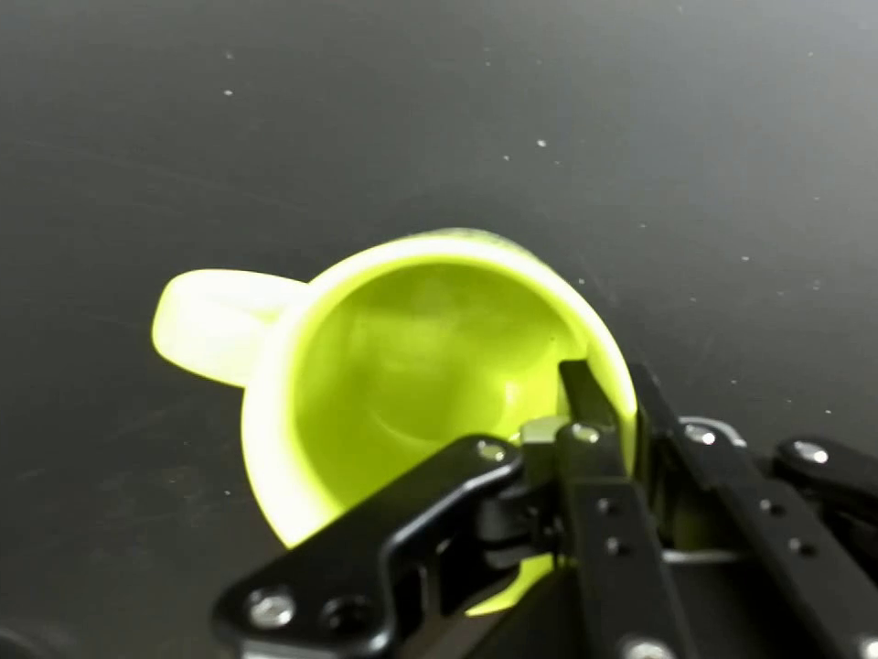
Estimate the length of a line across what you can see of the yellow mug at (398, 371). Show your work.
Real size ≈ 8.0 cm
Edge pixels: (242, 408), (602, 323)
Size in pixels = √((602 − 242)² + (408 − 323)²) = 370 px
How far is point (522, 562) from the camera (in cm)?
13.1
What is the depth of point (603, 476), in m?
0.109
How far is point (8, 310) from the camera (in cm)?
27.7
